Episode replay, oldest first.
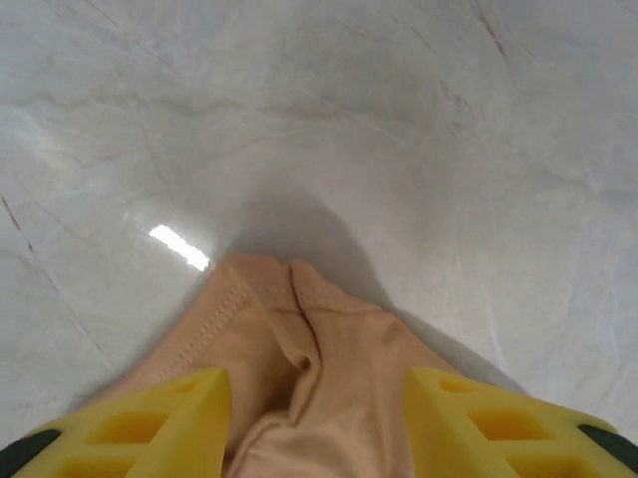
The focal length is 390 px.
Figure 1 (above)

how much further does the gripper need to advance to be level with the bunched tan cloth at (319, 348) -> Still 1.5 centimeters.
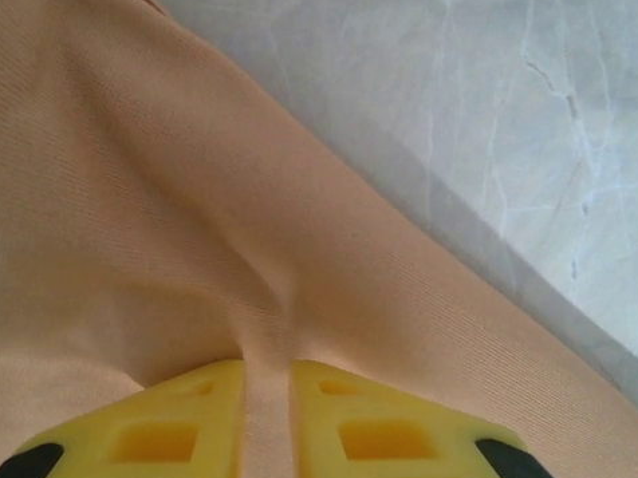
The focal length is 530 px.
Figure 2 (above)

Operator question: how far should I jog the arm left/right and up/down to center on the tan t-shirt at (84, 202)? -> Jog 3.0 centimeters to the left and 3.3 centimeters up.
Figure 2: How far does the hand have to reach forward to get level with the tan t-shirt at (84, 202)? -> Around 0.8 centimeters to go.
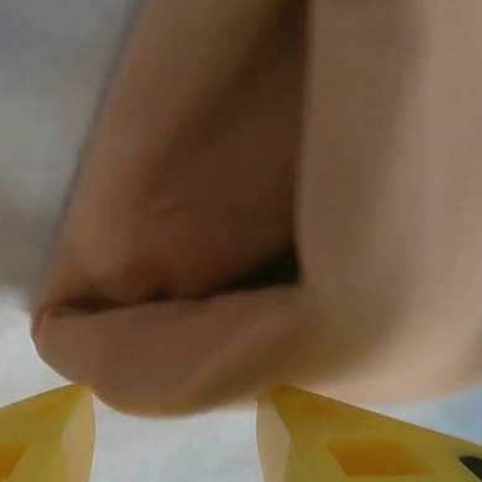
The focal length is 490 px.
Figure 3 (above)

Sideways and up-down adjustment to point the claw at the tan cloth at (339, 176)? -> 3.4 centimeters to the right and 3.8 centimeters up, then it's aligned.
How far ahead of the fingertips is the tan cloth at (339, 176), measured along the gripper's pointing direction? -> About 2.7 centimeters, forward only.
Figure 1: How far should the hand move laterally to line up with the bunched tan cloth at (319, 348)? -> Estimate: 0.1 centimeters to the right.
